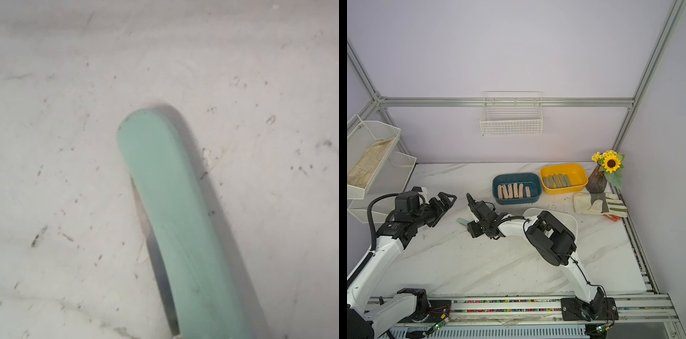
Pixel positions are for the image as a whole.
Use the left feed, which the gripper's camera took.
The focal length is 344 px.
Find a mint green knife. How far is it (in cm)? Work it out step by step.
Location: (188, 249)
Opposite edges: (162, 262), (221, 244)
Span in the image = √((221 - 162)² + (262 - 244)²) = 62 px
Actual span ≈ 2.1 cm
Depth = focal length × actual span / span in the image = 344 × 2.1 / 62 = 11.7 cm
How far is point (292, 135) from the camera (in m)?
0.117
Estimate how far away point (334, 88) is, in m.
0.116
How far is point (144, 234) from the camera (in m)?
0.125
